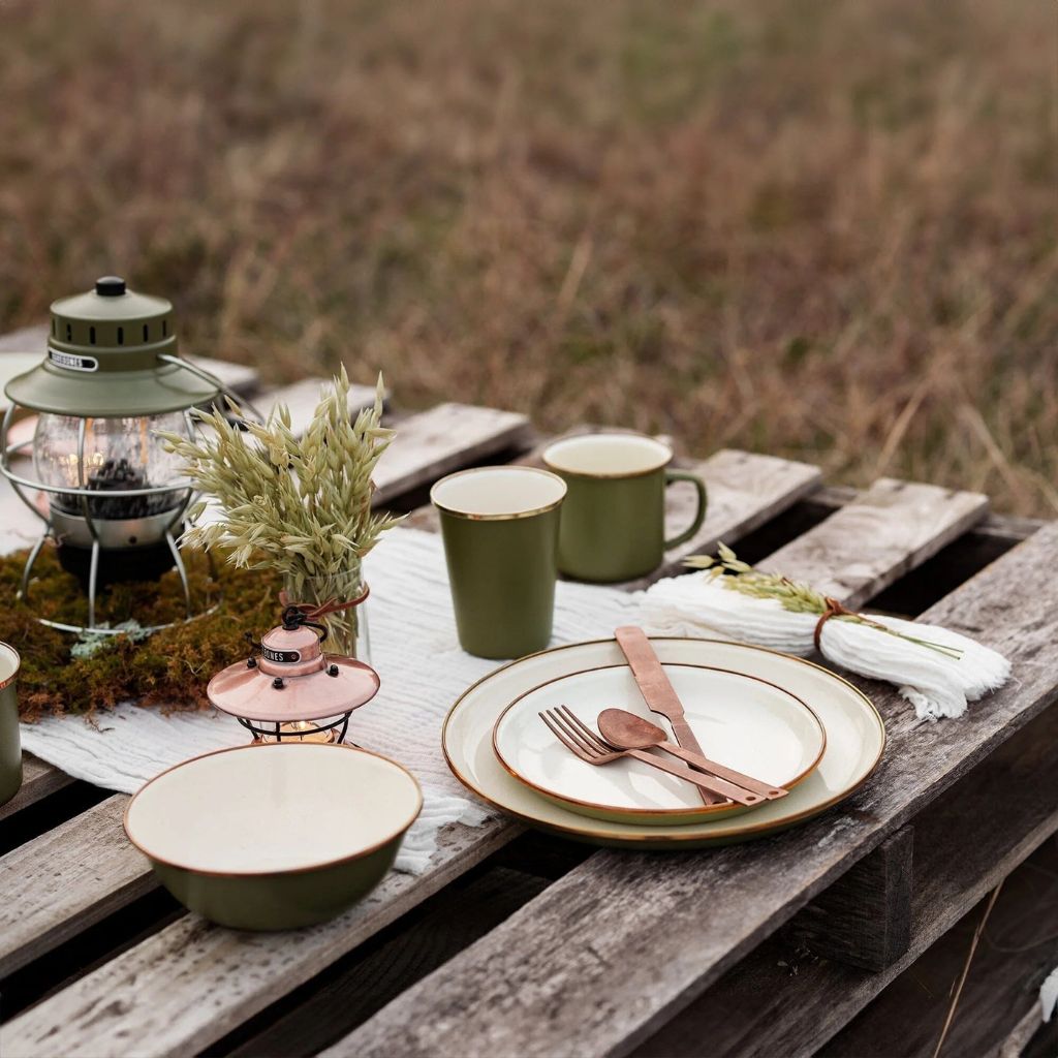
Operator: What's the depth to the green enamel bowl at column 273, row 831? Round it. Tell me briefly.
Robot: That's 132cm.
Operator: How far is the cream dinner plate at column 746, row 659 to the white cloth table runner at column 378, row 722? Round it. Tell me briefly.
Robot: Around 25cm.
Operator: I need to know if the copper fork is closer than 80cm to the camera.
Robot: No
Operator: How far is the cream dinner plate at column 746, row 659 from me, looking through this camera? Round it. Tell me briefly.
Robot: It's 151cm away.
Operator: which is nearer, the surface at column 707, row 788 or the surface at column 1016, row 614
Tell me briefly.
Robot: Pretty sure it's the surface at column 707, row 788.
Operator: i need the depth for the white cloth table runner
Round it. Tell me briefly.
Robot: Approximately 149cm.
